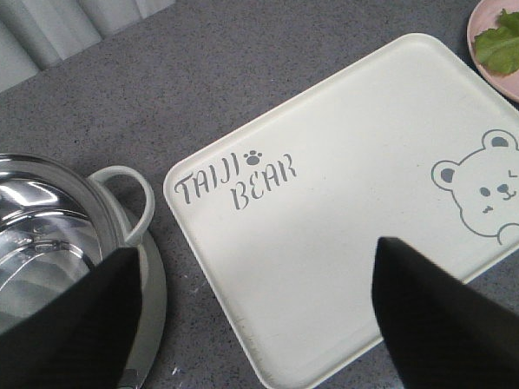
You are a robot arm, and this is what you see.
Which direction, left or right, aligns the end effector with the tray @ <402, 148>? right
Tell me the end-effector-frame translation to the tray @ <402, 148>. right: 16.9 cm, down: 9.0 cm, forward: 34.6 cm
